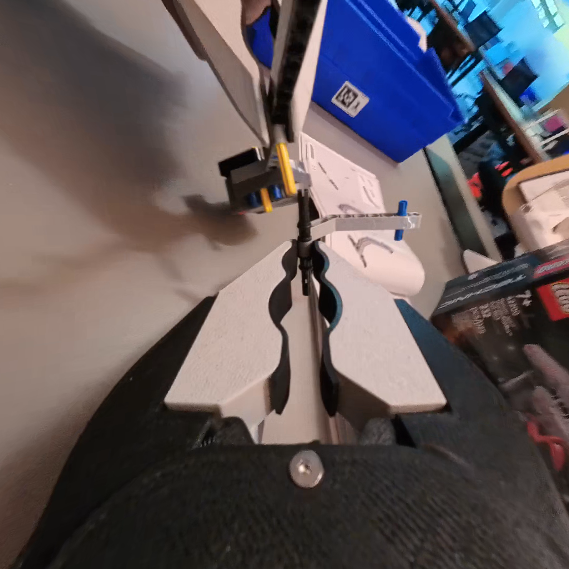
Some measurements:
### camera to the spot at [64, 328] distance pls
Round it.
about 6 inches

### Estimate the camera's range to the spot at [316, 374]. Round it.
about 8 inches

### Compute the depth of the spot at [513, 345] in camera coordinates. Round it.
about 9 inches

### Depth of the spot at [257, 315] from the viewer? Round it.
about 3 inches

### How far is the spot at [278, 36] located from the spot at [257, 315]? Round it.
about 4 inches

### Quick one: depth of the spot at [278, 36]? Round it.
about 4 inches

